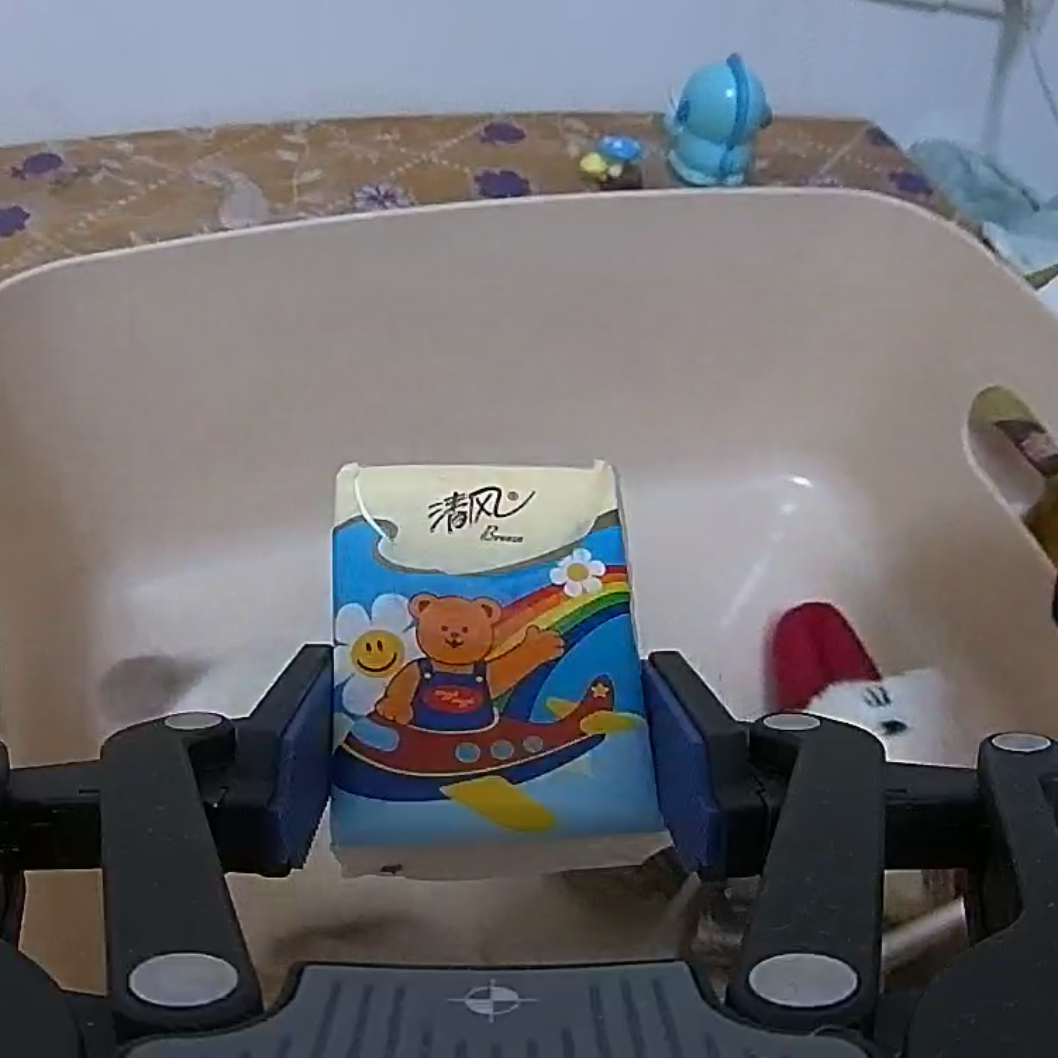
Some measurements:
<question>Quick one: is the tissue pack under 1.9 centimetres wide? Return a boolean.</question>
<answer>false</answer>
<question>The beige bin at 127,437 from the tissue pack at 486,654, distance? Give it in centimetres. Say it as you would aloud.</question>
<answer>eighteen centimetres</answer>
<question>The beige bin or the tissue pack, farther from camera?</question>
<answer>the beige bin</answer>
